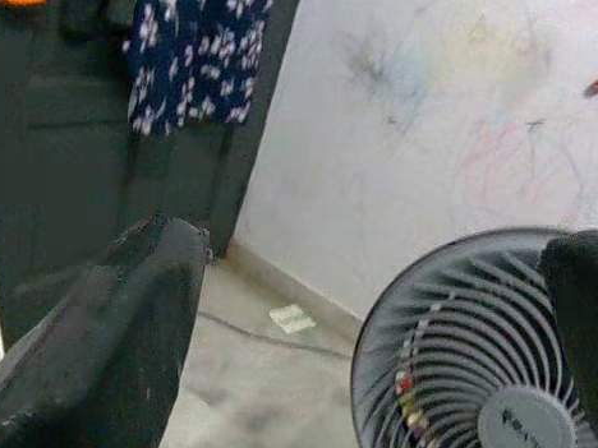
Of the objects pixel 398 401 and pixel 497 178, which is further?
pixel 497 178

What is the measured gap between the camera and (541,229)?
0.35 metres

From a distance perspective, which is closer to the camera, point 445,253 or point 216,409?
point 445,253

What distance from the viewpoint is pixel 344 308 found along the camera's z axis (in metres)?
1.41

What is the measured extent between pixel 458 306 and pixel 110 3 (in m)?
0.73

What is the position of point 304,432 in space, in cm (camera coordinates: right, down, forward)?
(1.4, 44.1, 110.2)

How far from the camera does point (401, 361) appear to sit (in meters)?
0.39

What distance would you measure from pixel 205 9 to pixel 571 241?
41.53 inches

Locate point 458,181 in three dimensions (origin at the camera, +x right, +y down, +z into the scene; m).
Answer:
(0.375, -0.099, 1.197)

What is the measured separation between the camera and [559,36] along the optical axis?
103.5 centimetres

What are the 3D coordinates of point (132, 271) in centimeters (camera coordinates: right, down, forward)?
(-2.3, 0.7, 7.4)

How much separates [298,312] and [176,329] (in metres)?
1.38

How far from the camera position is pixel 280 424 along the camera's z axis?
3.618 feet

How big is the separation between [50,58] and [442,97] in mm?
799

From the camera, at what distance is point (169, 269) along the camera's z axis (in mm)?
78

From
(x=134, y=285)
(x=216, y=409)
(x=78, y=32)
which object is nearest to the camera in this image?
(x=134, y=285)

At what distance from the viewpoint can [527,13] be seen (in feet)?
3.46

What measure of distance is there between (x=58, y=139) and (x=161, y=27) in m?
0.27

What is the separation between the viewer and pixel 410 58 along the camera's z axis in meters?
1.20

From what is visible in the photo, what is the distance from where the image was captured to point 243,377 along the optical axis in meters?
1.19

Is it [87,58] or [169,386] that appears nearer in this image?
[169,386]

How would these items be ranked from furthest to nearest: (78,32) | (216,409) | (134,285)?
(216,409) > (78,32) > (134,285)

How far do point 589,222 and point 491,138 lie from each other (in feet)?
0.91
